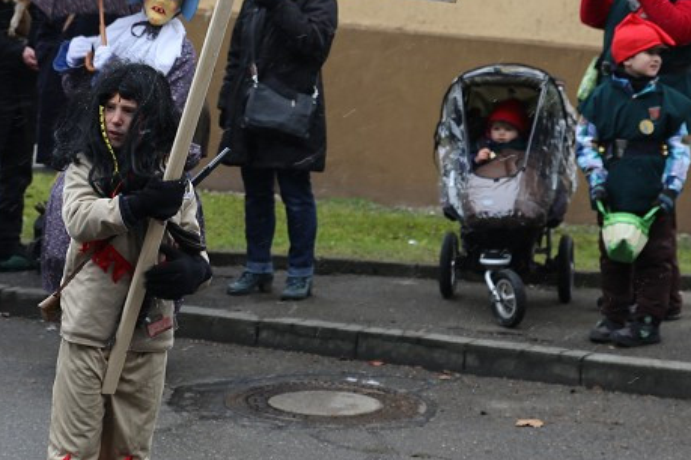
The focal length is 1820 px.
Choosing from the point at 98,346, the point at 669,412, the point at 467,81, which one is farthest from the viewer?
the point at 467,81

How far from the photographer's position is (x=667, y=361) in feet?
29.5

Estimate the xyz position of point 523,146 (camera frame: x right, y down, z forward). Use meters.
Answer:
(0.97, -0.46, 10.08)

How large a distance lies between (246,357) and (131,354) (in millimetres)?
3622

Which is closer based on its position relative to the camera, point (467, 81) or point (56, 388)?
point (56, 388)

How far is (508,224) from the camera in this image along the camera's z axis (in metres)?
9.77

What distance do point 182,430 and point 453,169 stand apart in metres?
2.82

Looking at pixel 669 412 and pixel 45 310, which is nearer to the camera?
pixel 45 310

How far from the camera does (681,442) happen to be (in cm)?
798

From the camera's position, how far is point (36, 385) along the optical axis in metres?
8.51

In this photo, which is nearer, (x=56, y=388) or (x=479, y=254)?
(x=56, y=388)

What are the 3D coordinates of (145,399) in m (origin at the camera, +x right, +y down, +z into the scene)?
(-0.64, 0.55, 5.83)

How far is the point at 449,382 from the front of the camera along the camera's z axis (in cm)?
902

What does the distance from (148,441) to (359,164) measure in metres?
8.34

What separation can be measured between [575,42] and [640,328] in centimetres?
427

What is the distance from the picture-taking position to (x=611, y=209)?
9288 mm

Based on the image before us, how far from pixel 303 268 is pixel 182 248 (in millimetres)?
4632

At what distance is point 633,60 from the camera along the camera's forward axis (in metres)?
9.16

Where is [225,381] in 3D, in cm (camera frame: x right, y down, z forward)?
(-58, 73, 880)

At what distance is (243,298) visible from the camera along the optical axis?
10.3 m

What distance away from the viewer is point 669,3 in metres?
9.09

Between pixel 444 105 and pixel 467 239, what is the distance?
77cm

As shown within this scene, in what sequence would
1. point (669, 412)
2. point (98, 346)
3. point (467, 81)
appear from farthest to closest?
point (467, 81) → point (669, 412) → point (98, 346)
